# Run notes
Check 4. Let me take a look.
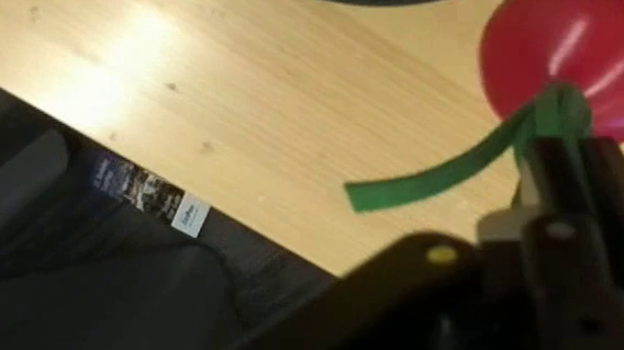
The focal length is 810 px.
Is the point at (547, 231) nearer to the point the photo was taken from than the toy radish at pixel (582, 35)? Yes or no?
Yes
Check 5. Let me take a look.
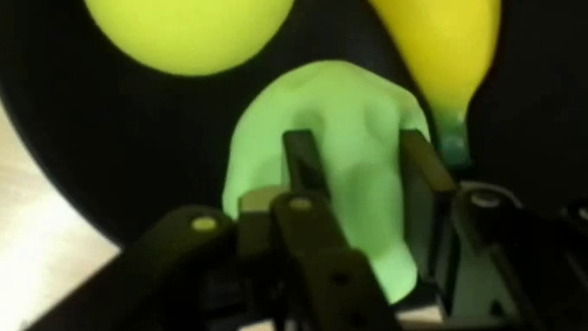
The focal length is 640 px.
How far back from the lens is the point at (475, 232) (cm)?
~11.4 centimeters
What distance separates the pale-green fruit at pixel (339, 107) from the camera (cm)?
~16.1 centimeters
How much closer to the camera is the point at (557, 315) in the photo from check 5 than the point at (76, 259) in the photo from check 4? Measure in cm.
156.9 centimeters
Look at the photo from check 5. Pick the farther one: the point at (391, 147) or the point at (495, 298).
The point at (391, 147)
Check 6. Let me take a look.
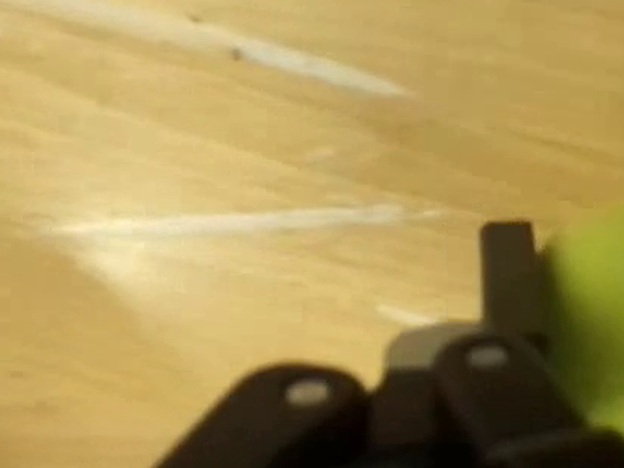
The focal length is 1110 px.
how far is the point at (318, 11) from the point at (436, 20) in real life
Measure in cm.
~2.0 centimeters
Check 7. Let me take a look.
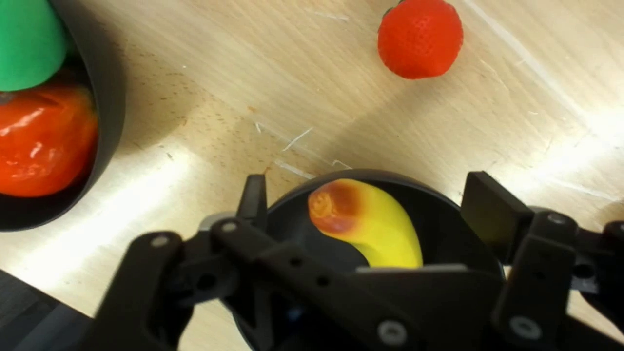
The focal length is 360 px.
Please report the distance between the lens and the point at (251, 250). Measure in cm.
~9.8 centimeters
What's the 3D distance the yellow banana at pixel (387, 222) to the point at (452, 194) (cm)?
~10.0 centimeters
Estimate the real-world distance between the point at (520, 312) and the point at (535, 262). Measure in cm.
~1.9 centimeters
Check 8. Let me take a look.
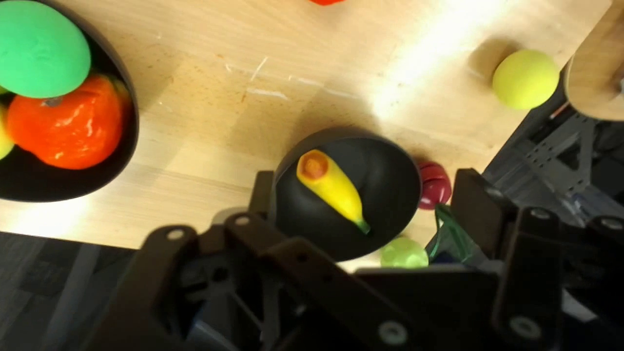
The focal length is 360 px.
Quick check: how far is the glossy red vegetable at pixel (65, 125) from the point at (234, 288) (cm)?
~23.3 centimeters
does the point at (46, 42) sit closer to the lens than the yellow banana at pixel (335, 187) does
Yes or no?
Yes
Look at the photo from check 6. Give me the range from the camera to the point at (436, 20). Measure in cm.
~19.2 centimeters
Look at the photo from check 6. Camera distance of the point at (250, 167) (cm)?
~21.2 centimeters
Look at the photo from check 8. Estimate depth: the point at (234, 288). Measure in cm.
~11.1 centimeters
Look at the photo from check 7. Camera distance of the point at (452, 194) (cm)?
~25.9 centimeters
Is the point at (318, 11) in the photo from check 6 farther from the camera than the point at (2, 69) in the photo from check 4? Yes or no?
No
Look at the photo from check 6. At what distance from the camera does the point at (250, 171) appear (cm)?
~21.2 centimeters
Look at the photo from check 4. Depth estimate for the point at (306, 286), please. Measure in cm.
~153.0 centimeters
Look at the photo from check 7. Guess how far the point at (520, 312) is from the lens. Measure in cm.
~7.1 centimeters
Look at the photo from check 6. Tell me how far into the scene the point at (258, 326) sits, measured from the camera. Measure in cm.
~22.9 centimeters
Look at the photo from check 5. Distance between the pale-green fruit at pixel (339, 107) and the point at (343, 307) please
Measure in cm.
~8.1 centimeters
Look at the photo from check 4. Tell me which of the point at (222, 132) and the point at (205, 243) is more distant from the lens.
The point at (205, 243)
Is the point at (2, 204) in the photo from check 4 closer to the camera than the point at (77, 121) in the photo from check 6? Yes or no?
No
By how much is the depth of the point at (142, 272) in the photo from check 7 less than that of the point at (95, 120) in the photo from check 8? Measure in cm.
18.3 centimeters
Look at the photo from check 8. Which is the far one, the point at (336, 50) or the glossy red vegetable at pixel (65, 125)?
The point at (336, 50)
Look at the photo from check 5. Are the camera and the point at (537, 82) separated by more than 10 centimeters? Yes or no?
Yes
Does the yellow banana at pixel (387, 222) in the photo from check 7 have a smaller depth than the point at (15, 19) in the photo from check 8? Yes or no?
Yes
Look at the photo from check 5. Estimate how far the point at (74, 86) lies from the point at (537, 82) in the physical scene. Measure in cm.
~13.3 centimeters
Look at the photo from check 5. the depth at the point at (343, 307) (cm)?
~8.7 centimeters
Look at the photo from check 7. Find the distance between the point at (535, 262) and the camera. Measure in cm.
~8.5 centimeters
